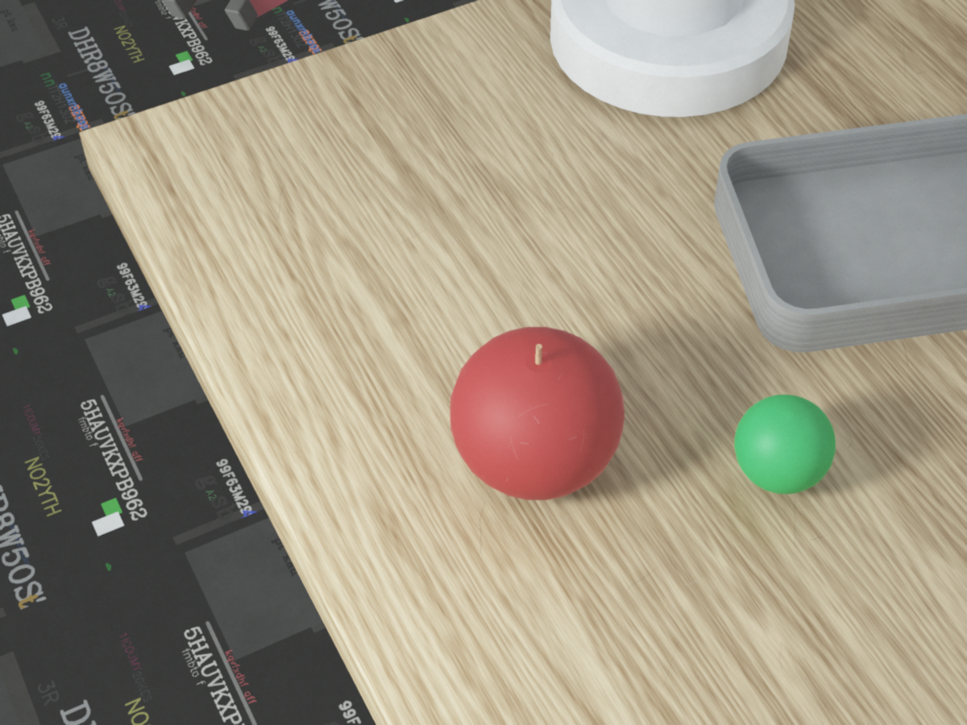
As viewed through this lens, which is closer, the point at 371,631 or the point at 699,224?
the point at 371,631

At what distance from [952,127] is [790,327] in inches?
6.28

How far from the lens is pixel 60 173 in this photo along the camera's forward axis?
6.966ft

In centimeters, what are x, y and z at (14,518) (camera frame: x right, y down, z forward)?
(-51.4, 17.1, 178.1)

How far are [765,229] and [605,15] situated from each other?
15.0 cm

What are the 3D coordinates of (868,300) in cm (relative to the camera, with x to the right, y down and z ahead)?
(18.3, -2.9, 77.2)

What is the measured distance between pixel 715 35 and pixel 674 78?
37mm

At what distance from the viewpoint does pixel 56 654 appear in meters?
1.674

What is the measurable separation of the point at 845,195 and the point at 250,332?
30.5 cm

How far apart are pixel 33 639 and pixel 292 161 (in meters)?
1.002

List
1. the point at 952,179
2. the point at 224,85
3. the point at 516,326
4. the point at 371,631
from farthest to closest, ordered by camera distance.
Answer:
the point at 224,85
the point at 952,179
the point at 516,326
the point at 371,631

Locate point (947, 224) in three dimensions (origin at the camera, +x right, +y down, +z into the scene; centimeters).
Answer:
(23.0, -6.8, 80.4)

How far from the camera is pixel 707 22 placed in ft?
2.768

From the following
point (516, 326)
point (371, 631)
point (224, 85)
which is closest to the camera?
point (371, 631)

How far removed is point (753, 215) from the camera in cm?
80.9

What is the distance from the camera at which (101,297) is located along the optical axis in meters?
1.985

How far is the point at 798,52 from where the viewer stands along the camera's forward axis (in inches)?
35.09

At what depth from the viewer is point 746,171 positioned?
0.819 m

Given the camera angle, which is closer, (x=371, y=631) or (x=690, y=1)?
(x=371, y=631)

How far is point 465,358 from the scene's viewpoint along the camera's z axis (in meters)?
0.756

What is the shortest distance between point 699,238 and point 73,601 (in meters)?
1.104

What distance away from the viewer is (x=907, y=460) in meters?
0.717
